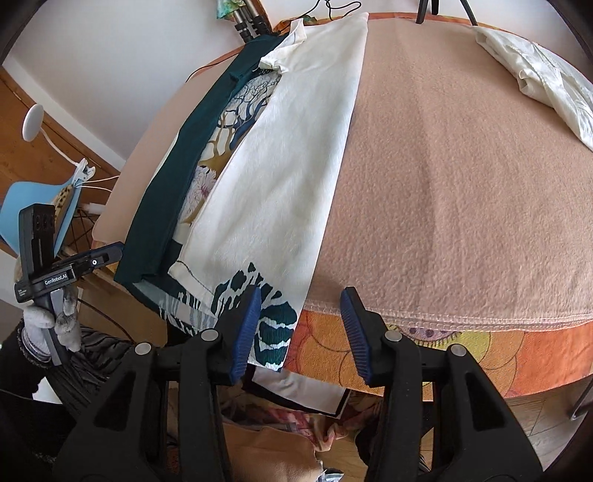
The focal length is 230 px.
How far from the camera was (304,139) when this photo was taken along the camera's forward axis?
19.2cm

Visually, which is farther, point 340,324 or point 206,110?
point 206,110

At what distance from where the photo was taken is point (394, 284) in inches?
5.08

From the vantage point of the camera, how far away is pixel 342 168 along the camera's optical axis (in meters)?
0.168

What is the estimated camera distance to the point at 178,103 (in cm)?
41.7

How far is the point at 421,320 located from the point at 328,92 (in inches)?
8.94

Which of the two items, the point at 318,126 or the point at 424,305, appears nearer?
the point at 424,305

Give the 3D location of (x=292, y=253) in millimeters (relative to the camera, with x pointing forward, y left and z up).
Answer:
(156, 3, -7)

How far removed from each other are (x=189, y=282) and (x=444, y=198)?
0.701 feet

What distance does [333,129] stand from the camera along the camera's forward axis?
0.599 ft

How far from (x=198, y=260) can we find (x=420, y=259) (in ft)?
0.571

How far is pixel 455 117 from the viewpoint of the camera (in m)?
0.144

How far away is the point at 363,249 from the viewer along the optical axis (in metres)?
0.143

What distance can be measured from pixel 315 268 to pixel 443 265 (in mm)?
84

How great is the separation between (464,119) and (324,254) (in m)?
0.175

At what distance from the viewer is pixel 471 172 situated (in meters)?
0.127

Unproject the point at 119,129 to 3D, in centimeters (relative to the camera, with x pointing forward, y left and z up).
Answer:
(97.4, 109.7, 69.9)

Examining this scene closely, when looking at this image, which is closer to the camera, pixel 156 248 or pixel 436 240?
pixel 436 240

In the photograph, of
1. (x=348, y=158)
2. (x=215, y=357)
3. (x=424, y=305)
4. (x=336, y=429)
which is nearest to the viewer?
(x=215, y=357)

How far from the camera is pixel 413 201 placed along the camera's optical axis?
139 mm

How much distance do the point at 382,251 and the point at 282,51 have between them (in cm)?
34.8

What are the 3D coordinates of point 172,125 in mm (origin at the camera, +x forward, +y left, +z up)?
(362, 247, 232)

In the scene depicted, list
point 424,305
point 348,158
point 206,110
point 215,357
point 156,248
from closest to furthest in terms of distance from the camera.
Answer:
1. point 215,357
2. point 424,305
3. point 348,158
4. point 156,248
5. point 206,110
